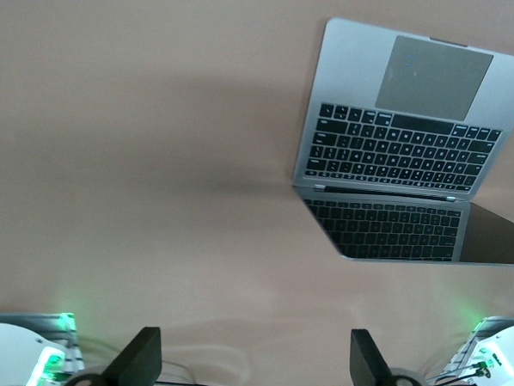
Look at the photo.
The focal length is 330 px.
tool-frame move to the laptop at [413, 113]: right 189 mm, up 164 mm and forward 288 mm
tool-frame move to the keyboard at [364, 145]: right 127 mm, up 124 mm and forward 298 mm
